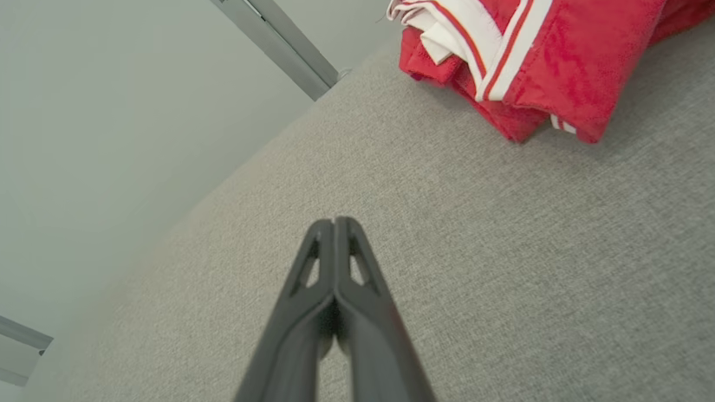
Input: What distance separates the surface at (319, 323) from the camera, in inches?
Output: 2.9
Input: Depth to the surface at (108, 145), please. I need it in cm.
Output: 75.3
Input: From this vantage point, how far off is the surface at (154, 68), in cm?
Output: 69.3
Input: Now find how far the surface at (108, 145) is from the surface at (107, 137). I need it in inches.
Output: 0.7
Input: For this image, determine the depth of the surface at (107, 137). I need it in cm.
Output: 74.3
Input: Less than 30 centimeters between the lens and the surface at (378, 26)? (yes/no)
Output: No
